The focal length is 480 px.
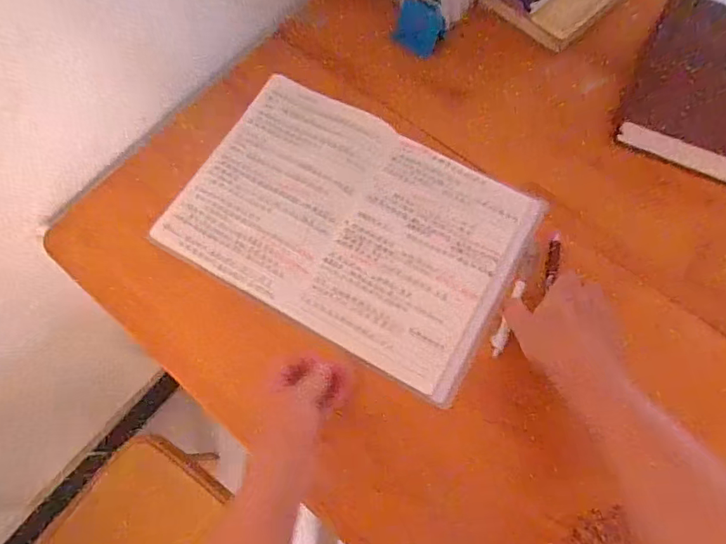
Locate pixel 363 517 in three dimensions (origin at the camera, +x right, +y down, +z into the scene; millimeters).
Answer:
(0, 233, 458)

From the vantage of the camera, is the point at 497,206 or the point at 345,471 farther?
the point at 497,206

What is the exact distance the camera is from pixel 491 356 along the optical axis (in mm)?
484

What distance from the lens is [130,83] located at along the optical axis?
56.3 centimetres

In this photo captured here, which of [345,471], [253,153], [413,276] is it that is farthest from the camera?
[253,153]

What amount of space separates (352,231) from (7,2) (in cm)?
39.0

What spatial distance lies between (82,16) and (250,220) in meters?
0.270

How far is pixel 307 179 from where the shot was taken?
0.548 meters

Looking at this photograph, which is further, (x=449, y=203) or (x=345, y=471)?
(x=449, y=203)

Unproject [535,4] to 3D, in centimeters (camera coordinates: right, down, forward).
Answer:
(22.0, -34.0, 60.8)

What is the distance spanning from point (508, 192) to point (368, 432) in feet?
0.991

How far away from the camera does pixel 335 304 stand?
506mm

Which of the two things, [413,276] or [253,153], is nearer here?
[413,276]

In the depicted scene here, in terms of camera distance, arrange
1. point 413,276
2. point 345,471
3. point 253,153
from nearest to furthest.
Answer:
point 345,471
point 413,276
point 253,153

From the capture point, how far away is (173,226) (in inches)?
20.92

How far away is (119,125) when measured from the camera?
57.0cm

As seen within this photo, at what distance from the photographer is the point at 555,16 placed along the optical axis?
1.999ft

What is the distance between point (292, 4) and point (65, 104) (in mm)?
302

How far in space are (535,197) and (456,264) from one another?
0.121 meters

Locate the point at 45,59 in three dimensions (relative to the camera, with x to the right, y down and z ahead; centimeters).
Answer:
(-32.1, -21.6, 48.8)

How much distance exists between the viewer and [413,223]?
0.535 metres

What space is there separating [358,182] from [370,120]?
83 millimetres

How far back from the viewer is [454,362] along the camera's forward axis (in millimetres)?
482
